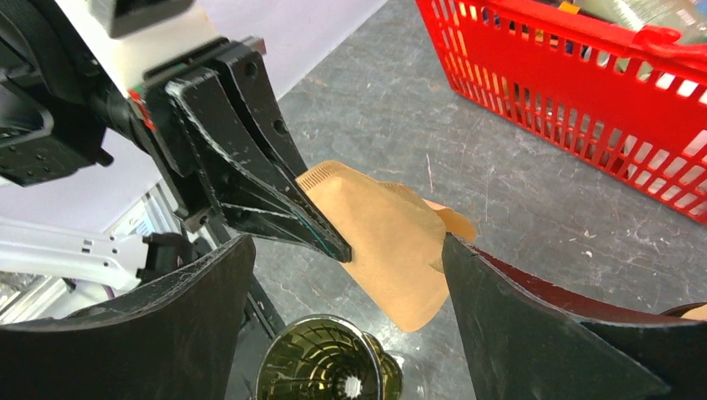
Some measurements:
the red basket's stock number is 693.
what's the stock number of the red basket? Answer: it's 693.
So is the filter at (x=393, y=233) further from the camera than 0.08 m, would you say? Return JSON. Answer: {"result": true}
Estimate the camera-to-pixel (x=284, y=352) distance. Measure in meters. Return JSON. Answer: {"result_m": 0.302}
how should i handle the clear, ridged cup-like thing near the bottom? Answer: hold it gently but securely by its handle or sides and avoid knocking it over.
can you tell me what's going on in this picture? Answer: a black gripper is holding a piece of folded brown paper over a dark grey surface, with a red plastic basket and a see-through ridged cup nearby.
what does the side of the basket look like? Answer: it's covered in rows of slot-shaped holes.
